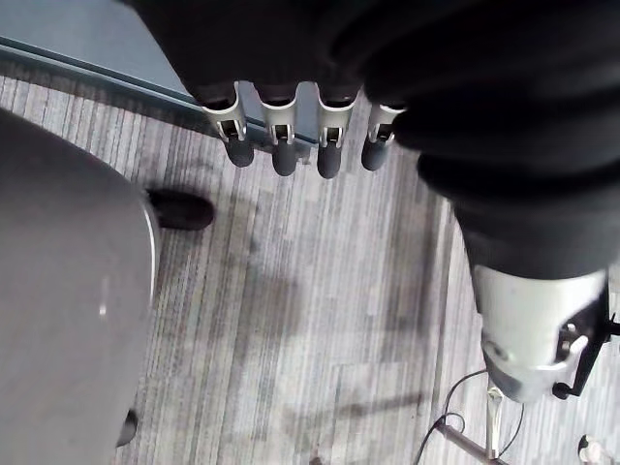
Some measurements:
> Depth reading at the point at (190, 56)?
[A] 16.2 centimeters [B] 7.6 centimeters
B
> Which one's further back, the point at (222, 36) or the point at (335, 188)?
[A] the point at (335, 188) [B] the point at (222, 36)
A
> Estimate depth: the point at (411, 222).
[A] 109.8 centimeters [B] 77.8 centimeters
B
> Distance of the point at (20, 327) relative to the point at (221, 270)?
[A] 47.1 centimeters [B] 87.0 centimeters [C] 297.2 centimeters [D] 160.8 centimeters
A
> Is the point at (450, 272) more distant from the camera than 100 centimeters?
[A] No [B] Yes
A
